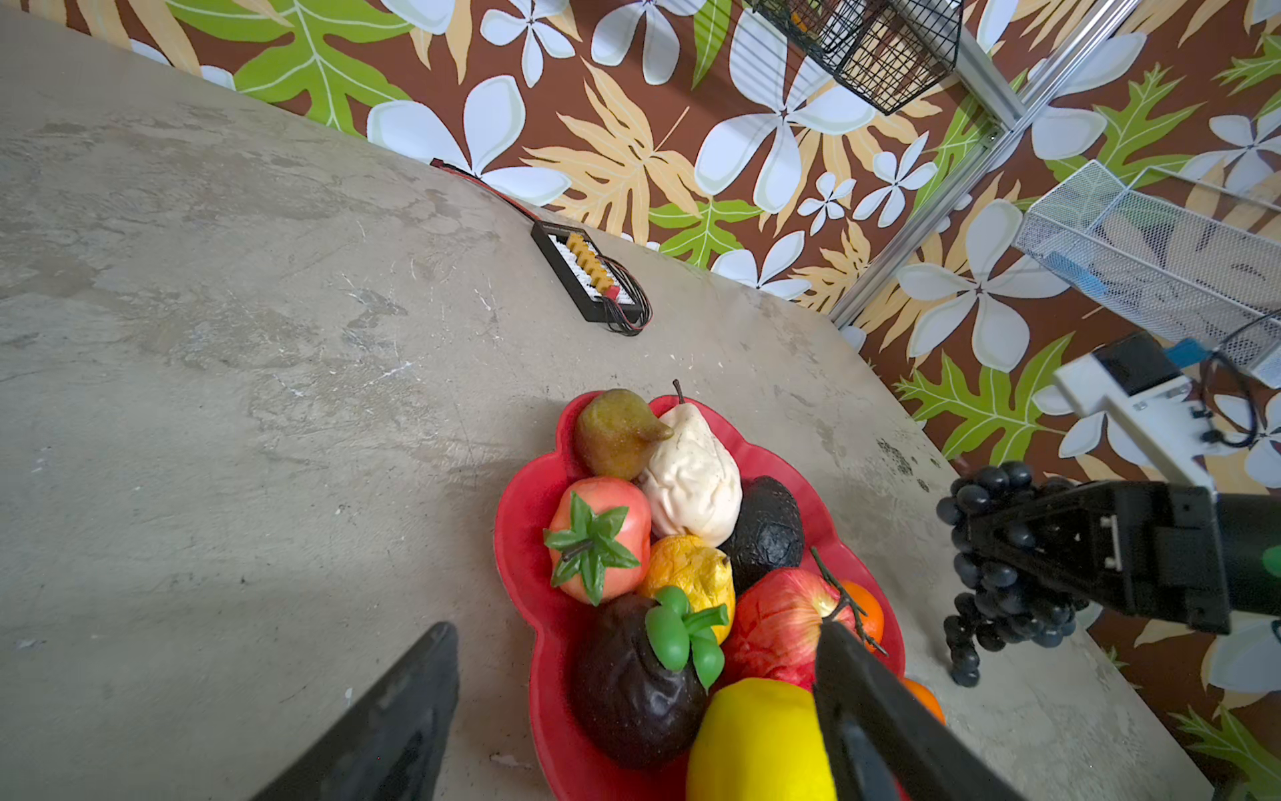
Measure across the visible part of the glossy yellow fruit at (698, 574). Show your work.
Actual size ≈ 4.3 cm
Opposite edges: (650, 559), (732, 585)
Apparent size = √((732 − 650)² + (585 − 559)²) = 86 px
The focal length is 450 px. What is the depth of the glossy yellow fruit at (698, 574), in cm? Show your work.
Depth = focal length × actual size / apparent size = 450 × 4.3 / 86 = 22.5 cm
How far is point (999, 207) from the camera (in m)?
0.734
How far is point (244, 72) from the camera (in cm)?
43.0
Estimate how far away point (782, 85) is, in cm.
58.9
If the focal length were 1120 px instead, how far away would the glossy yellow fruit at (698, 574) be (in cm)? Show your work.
Depth = focal length × actual size / apparent size = 1120 × 4.3 / 86 = 56.0 cm
